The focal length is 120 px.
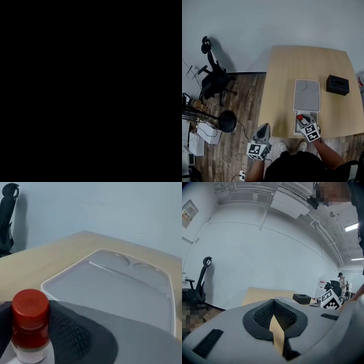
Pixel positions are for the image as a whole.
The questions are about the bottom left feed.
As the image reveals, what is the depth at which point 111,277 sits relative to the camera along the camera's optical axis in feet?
0.804

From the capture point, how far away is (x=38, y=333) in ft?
0.319

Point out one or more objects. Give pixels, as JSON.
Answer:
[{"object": "bottle", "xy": [30, 326]}]

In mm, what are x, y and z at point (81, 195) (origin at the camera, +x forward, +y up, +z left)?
(875, 623, 34)

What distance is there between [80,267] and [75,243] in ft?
1.335

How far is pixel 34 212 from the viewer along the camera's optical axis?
1.095m

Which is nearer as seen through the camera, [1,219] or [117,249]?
[117,249]

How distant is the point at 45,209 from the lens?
1037 mm

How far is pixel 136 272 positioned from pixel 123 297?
4.13 inches

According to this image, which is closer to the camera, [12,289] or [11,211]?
[12,289]

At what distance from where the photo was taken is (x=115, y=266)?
0.948 feet

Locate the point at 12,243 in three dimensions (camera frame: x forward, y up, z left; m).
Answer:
(1.208, 0.339, 0.949)

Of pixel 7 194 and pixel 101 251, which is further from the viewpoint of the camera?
pixel 7 194

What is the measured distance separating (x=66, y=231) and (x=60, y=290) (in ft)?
3.270

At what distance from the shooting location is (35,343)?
0.101 m

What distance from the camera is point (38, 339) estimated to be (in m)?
0.101

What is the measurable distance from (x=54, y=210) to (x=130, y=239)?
0.725 m

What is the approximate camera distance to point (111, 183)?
766 millimetres
